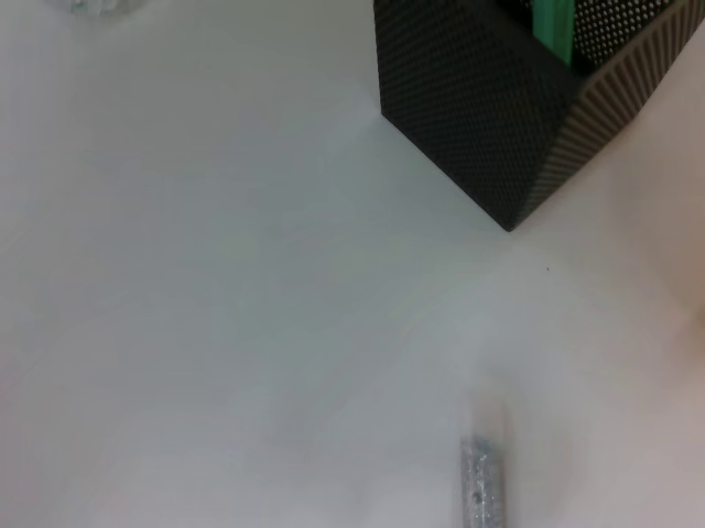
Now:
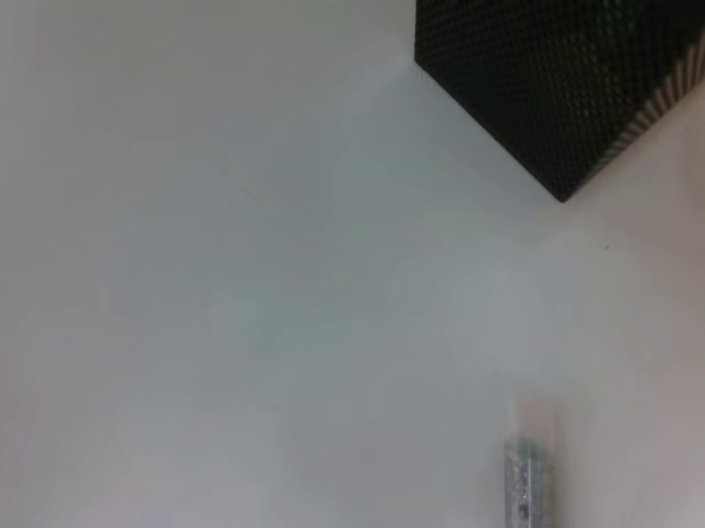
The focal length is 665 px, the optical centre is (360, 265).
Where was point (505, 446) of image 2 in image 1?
[461, 442]
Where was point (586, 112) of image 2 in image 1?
[512, 156]
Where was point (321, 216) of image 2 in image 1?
[302, 246]
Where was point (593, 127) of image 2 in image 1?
[519, 168]
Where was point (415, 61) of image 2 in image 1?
[382, 114]
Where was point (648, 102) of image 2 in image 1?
[554, 148]
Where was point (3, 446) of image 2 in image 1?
[25, 450]
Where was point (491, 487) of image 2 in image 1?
[450, 478]
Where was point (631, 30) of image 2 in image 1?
[531, 93]
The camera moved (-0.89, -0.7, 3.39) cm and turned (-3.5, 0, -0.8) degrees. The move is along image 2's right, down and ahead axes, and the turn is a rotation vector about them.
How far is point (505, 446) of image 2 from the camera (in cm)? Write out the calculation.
Same point in image 1: (461, 442)
Lens distortion: small
With the camera's turn undone = (461, 442) rotated by (3.5, 0, 0.8) degrees = (457, 401)
Shift in x = 457 - 505 = -48 px
Pixels from centre = 457 - 360 = 97 px
Depth = (focal length × move right - pixels from centre × move ahead) / shift = (665 × (-0.89) - 97 × 3.39) / (-48) = (-591.85 - 328.83) / (-48) = -920.68 / (-48) = 19.2 cm
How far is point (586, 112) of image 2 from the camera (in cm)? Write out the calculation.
Same point in image 1: (512, 156)
Lens distortion: small
With the camera's turn undone = (512, 156) rotated by (3.5, 0, 0.8) degrees = (516, 116)
Shift in x = 516 - 586 = -70 px
Pixels from centre = 516 - 360 = 156 px
Depth = (focal length × move right - pixels from centre × move ahead) / shift = (665 × (-0.89) - 156 × 3.39) / (-70) = (-591.85 - 528.84) / (-70) = -1120.69 / (-70) = 16.0 cm
